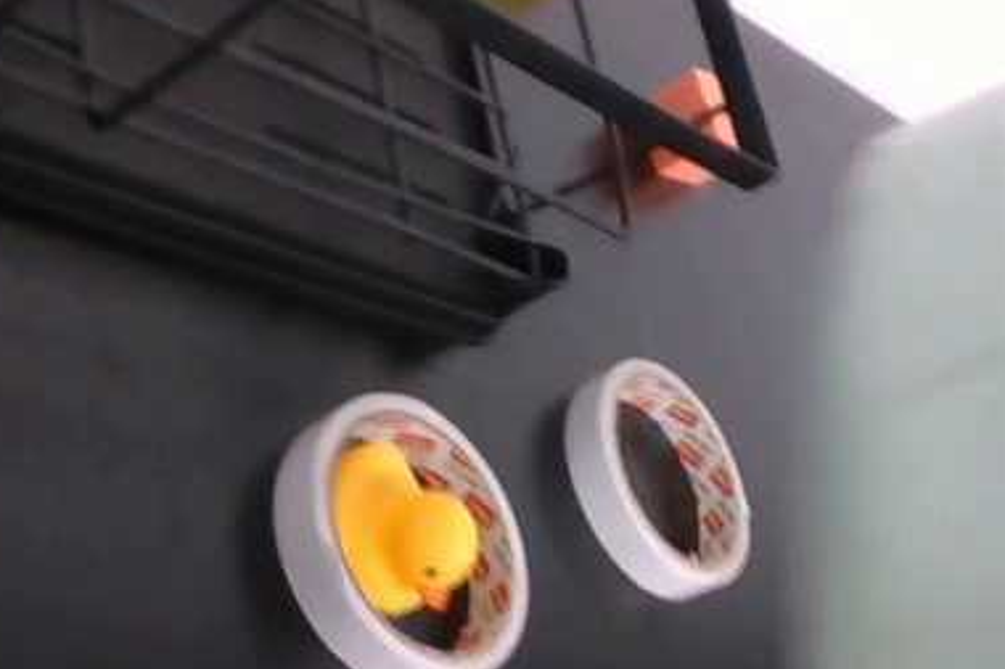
Query: If you wanted to hide one of these under the other, which would go on top, the yellow duck or the tape roll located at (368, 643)?
(A) the yellow duck
(B) the tape roll
Result: B
Query: In a NumPy image array indexed as img[row, col] with row 0 at the top, is the row index of the tape roll larger than that of the yellow duck?
(A) yes
(B) no
Result: A
Query: Treated as a south-up map, would the tape roll lie to the south of the yellow duck?
(A) yes
(B) no
Result: B
Query: If each had a box made to fit it snugly and you swapped their boxes, which would not fit in its new box, the tape roll or the yellow duck?
(A) the tape roll
(B) the yellow duck
Result: A
